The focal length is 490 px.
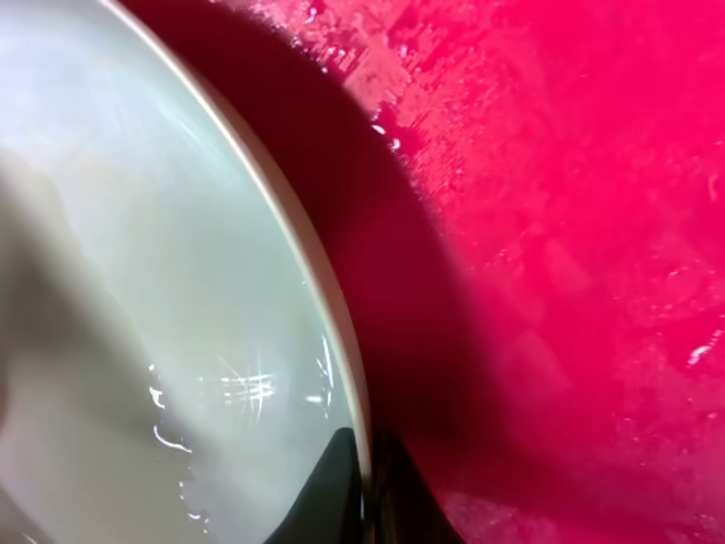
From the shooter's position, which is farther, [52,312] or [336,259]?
[52,312]

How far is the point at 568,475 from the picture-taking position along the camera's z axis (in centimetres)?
8.3

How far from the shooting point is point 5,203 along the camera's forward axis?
11.9cm

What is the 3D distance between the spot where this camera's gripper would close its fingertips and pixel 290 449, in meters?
0.02

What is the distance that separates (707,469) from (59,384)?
14.5cm

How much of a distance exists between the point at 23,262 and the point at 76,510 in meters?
0.07

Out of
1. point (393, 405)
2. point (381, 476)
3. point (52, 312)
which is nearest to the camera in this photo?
point (381, 476)

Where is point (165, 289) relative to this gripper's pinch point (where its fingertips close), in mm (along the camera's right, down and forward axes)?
(-42, -31, 9)

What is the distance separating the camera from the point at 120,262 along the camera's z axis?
0.11 metres

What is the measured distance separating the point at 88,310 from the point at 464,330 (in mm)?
89

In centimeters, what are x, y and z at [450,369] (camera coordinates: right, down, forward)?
(1.6, 1.7, 8.7)

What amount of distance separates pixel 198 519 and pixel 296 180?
0.292 feet

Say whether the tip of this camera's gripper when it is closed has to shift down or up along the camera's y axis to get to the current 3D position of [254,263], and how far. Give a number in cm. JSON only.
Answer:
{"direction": "up", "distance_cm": 3.6}

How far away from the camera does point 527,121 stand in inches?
2.80

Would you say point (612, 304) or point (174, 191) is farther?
point (174, 191)

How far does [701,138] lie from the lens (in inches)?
2.49

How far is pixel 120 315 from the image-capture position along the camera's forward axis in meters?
0.11

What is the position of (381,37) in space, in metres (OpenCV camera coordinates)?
(0.003, -0.037, 0.076)

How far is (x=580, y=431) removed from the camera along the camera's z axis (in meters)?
0.08

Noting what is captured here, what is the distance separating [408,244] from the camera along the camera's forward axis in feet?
0.27

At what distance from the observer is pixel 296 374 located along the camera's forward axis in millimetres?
96

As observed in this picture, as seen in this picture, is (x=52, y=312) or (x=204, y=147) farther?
(x=52, y=312)

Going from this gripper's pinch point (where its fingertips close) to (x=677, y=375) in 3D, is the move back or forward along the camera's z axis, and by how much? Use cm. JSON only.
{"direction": "back", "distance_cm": 2.3}

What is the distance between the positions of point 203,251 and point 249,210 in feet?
0.05

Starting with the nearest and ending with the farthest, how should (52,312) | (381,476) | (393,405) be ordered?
(381,476) < (393,405) < (52,312)

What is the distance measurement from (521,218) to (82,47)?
0.287 ft

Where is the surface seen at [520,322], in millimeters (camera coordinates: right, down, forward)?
(26, 8, 79)
